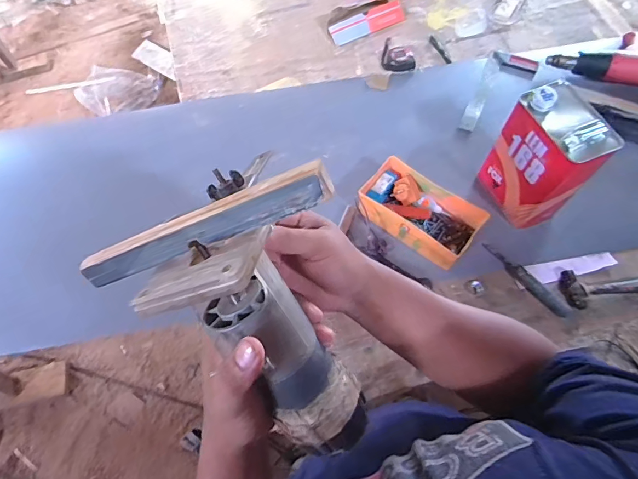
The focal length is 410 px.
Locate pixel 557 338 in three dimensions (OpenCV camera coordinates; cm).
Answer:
(47.6, 19.7, 83.1)

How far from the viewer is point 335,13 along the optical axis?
3.884ft

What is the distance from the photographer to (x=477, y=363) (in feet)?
1.389

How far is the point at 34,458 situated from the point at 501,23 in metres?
2.141

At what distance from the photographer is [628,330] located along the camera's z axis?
1695 mm

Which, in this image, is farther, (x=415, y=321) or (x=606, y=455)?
(x=415, y=321)

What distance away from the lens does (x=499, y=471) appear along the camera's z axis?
291 millimetres

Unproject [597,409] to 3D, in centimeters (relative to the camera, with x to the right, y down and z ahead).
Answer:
(21.4, 13.1, 32.1)

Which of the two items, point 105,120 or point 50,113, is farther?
point 50,113

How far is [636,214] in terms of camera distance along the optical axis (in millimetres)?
1042

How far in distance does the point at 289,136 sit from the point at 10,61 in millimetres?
2116

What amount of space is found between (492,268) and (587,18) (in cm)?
91.9

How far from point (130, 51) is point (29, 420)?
1.984m

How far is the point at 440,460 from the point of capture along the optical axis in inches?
13.45

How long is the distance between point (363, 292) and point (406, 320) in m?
0.057

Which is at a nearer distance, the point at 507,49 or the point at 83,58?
the point at 507,49

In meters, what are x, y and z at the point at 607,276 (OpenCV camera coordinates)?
(0.609, 0.078, 0.882)

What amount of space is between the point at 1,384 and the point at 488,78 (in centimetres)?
185.8

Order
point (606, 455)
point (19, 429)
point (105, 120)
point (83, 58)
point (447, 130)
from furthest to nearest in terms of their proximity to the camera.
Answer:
point (83, 58), point (19, 429), point (105, 120), point (447, 130), point (606, 455)

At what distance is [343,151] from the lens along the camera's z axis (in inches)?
41.09

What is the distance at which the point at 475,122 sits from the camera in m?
1.043

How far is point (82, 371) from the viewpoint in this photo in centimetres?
156.9

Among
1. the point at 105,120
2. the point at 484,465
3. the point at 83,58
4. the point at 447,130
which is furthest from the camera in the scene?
the point at 83,58
